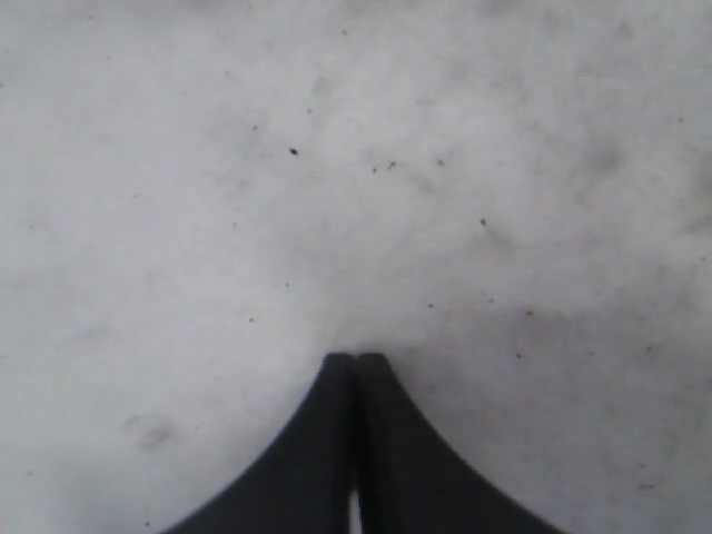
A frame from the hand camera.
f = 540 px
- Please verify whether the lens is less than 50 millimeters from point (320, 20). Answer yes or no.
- no
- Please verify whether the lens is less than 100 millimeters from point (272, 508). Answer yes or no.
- yes
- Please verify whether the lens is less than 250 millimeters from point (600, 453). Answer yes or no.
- yes
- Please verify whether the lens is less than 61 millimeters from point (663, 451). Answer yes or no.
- no
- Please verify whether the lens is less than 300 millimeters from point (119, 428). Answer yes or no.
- yes
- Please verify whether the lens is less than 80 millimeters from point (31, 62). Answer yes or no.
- no
